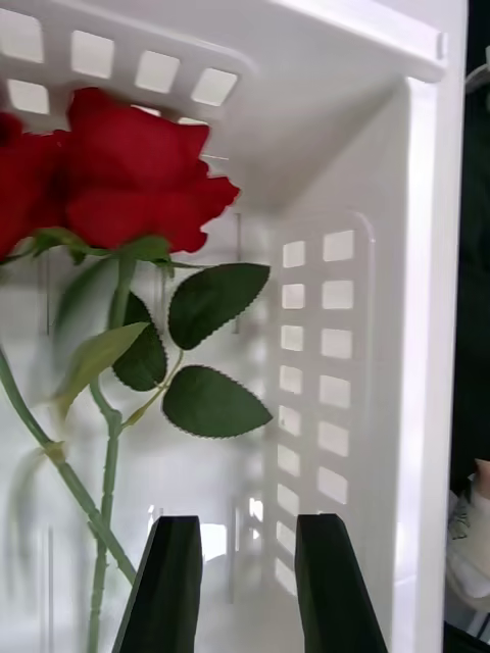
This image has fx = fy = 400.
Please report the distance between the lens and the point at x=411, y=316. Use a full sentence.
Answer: The camera is separated from the point at x=411, y=316 by 17.1 cm.
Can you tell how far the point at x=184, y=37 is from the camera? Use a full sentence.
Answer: From the look of it, the point at x=184, y=37 is 14.3 cm from the camera.
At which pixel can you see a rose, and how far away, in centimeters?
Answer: x=134, y=185, 15.5 cm
